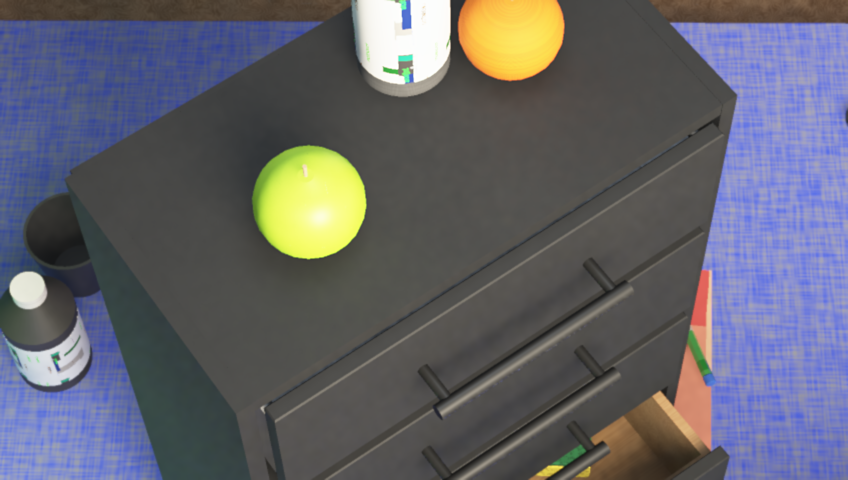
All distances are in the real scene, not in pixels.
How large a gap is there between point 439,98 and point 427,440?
0.783 feet

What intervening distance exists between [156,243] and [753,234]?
87.3cm

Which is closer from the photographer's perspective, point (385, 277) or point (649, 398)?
point (385, 277)

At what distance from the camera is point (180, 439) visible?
149.3 centimetres

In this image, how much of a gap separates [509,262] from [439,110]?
0.364ft

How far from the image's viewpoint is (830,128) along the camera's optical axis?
206.7 cm

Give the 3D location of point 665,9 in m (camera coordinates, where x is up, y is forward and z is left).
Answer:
(0.256, 2.343, -0.269)

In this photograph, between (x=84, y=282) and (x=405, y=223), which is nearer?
(x=405, y=223)

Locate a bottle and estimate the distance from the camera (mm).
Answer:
[45, 332], 1854 mm

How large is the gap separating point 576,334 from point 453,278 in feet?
0.623

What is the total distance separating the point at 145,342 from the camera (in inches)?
54.44

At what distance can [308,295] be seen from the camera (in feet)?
4.135

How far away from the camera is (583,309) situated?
132.5 cm

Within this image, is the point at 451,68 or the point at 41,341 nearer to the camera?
the point at 451,68

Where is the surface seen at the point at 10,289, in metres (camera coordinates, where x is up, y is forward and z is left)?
(-0.043, 1.834, 0.360)

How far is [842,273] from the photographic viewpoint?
1.988 meters

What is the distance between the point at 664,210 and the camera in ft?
4.466

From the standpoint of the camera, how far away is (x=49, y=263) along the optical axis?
1991mm
